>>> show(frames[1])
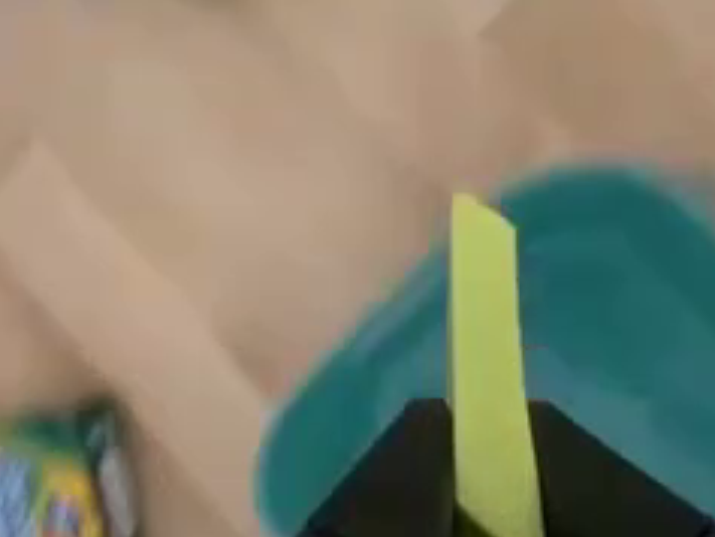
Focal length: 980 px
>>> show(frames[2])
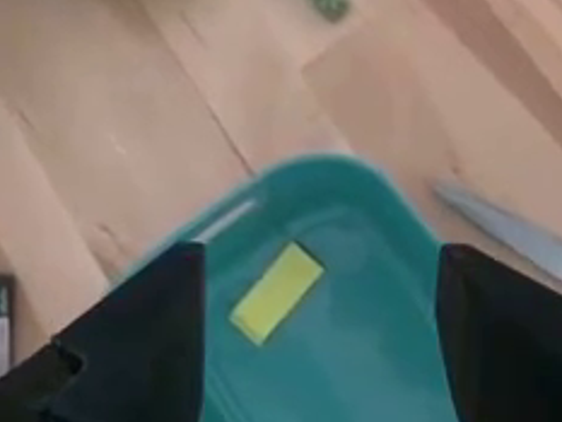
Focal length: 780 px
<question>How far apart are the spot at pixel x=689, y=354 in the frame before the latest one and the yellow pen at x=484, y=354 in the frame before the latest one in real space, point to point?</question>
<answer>The estimated distance from the yellow pen at x=484, y=354 in the frame before the latest one to the spot at pixel x=689, y=354 in the frame before the latest one is 9.3 inches.</answer>
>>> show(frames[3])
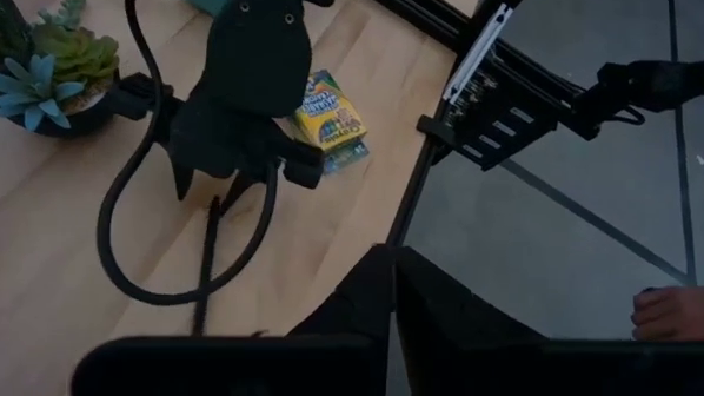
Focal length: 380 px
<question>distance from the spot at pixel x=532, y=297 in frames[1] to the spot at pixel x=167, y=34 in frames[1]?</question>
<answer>The spot at pixel x=532, y=297 in frames[1] and the spot at pixel x=167, y=34 in frames[1] are 6.2 inches apart.</answer>
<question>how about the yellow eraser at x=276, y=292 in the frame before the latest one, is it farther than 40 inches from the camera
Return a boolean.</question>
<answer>false</answer>
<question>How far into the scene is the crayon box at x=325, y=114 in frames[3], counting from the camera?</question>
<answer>The depth at the crayon box at x=325, y=114 in frames[3] is 17.8 inches.</answer>
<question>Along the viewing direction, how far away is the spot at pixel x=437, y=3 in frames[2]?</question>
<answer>The image puts the spot at pixel x=437, y=3 in frames[2] at a depth of 14.8 inches.</answer>
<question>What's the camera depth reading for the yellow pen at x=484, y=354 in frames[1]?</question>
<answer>The depth of the yellow pen at x=484, y=354 in frames[1] is 4.2 inches.</answer>
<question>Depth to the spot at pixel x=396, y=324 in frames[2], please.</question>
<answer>The distance from the camera to the spot at pixel x=396, y=324 in frames[2] is 14.7 inches.</answer>
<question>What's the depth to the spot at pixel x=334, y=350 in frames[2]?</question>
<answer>The spot at pixel x=334, y=350 in frames[2] is at a depth of 14.8 inches.</answer>
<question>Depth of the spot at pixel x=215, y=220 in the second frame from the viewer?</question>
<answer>Relative to the camera, the spot at pixel x=215, y=220 in the second frame sits at a depth of 12.7 inches.</answer>
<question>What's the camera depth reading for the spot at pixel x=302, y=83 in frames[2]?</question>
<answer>The camera's distance to the spot at pixel x=302, y=83 in frames[2] comes out to 15.2 inches.</answer>
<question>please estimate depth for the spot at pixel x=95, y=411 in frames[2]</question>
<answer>Relative to the camera, the spot at pixel x=95, y=411 in frames[2] sits at a depth of 2.5 inches.</answer>
